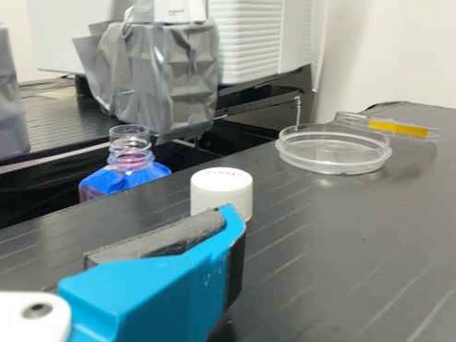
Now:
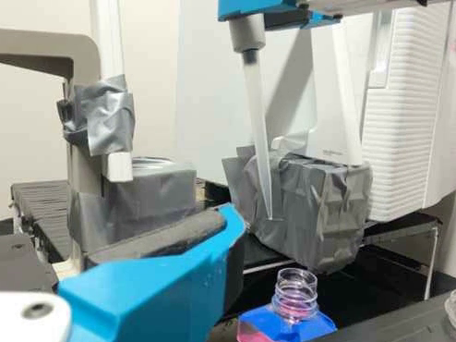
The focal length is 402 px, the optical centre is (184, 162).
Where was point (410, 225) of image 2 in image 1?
[270, 96]
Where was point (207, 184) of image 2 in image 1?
[75, 80]
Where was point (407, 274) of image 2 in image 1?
hidden
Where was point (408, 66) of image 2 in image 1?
out of view
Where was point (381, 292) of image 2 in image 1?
hidden
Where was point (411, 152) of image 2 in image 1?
[259, 10]
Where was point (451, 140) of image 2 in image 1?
[306, 5]
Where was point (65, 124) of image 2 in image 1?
out of view
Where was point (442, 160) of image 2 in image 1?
[296, 25]
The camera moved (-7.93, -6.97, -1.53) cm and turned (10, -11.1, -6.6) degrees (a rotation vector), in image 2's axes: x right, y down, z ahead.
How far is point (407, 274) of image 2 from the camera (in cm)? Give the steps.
In image 1: hidden, so can't triangulate
Depth by eye ~ 71.2 cm
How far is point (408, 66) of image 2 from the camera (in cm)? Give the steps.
In image 1: out of view, so can't triangulate
Depth by eye ~ 47.3 cm
